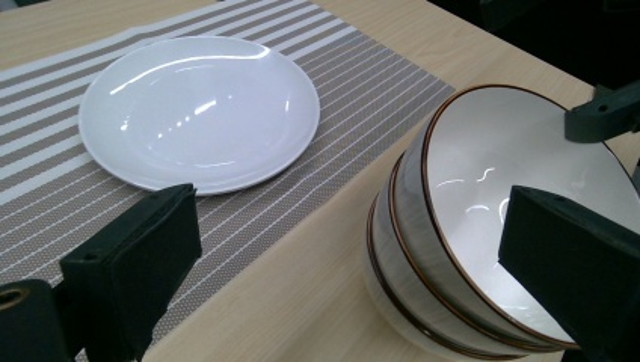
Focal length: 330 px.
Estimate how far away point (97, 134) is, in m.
0.26
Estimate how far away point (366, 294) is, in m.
0.23
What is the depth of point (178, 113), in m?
0.29
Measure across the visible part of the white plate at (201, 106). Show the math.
True span ≈ 19.9 cm
Edge pixels: (79, 115), (319, 115)
Apparent span = 319 − 79 = 240 px
